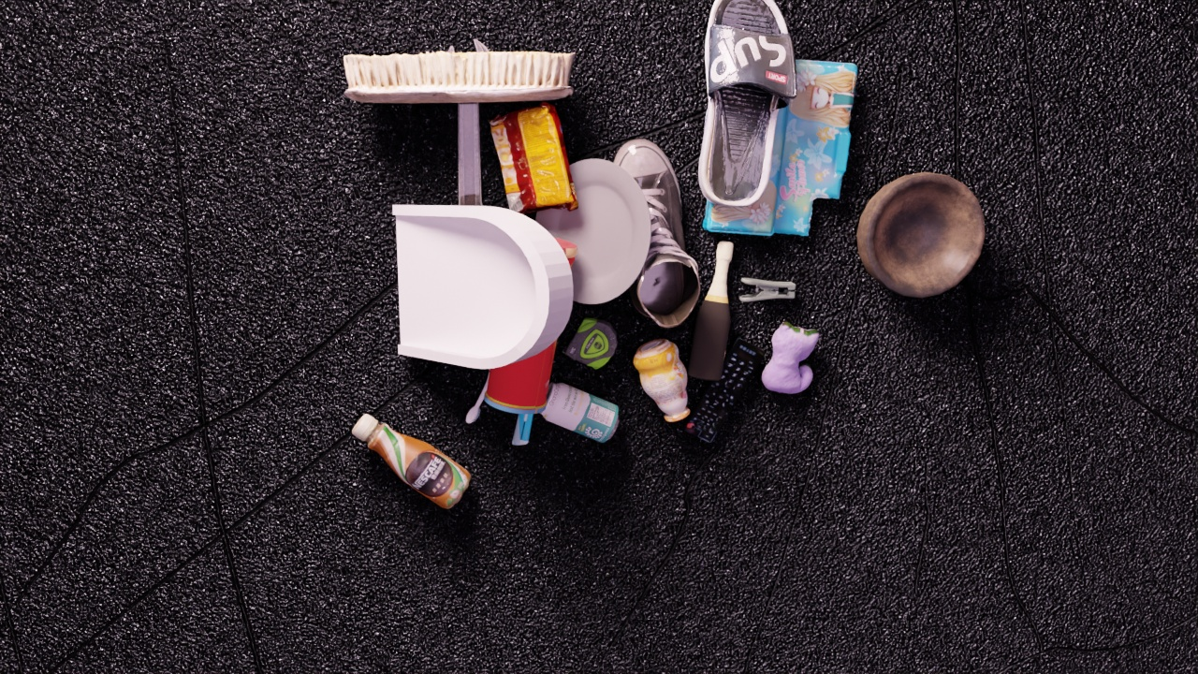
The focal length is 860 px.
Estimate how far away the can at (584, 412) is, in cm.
115.5
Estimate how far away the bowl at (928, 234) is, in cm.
113.7
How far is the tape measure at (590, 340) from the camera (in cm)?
114.6
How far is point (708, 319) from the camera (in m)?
1.125
